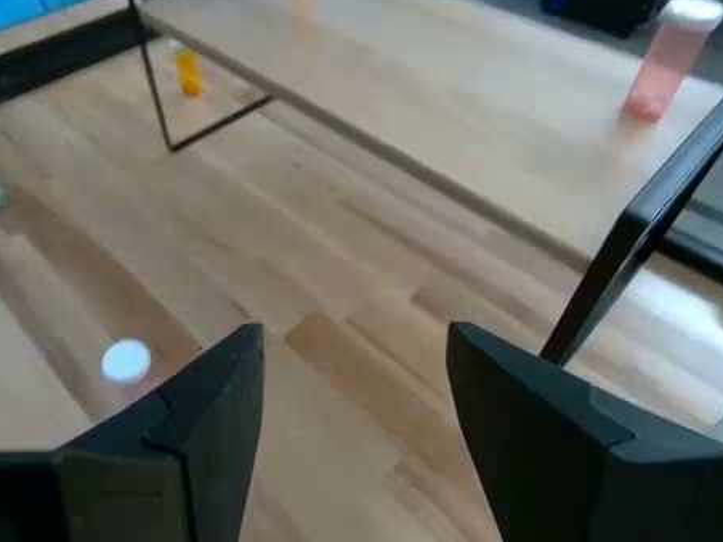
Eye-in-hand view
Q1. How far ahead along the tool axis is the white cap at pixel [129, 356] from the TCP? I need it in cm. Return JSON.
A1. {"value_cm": 17}

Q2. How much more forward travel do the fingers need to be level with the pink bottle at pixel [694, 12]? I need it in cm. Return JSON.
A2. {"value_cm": 20}

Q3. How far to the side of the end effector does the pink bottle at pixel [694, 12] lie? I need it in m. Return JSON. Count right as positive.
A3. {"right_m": 0.19}

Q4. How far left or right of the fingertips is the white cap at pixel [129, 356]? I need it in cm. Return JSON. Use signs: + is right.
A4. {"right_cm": -12}

